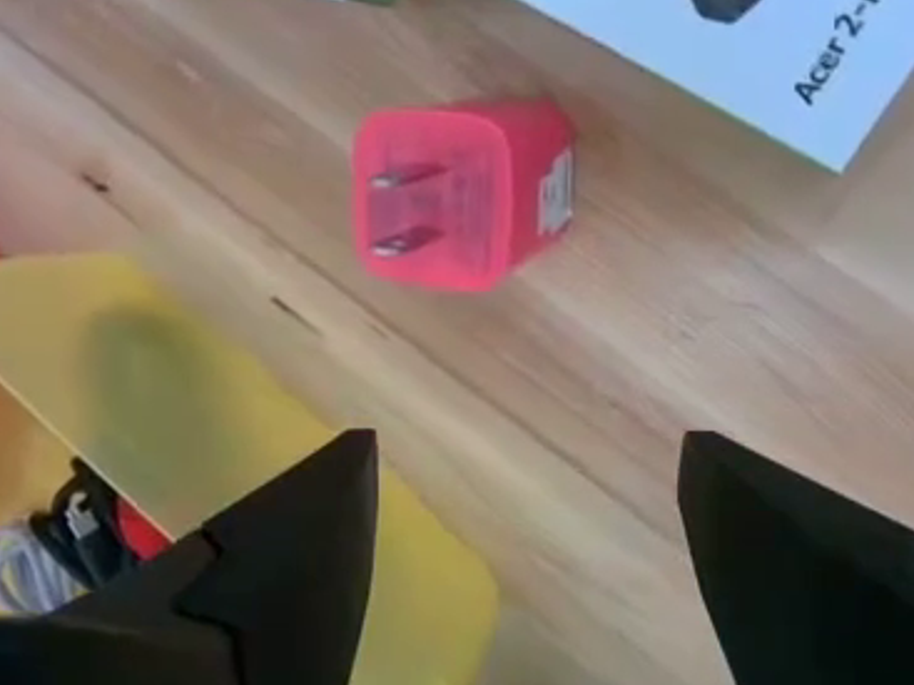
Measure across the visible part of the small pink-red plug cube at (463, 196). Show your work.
Actual span: about 3.5 cm
Edges: (463, 103), (463, 290)
Span in the image = 290 - 103 = 187 px
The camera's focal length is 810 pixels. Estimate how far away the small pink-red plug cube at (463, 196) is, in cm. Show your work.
Depth = focal length * actual span / span in the image = 810 * 3.5 / 187 = 15.2 cm
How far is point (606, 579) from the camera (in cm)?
20.8
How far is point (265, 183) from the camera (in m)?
0.217
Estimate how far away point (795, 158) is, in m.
0.158
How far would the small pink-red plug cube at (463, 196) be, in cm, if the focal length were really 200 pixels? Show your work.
Depth = focal length * actual span / span in the image = 200 * 3.5 / 187 = 3.7 cm
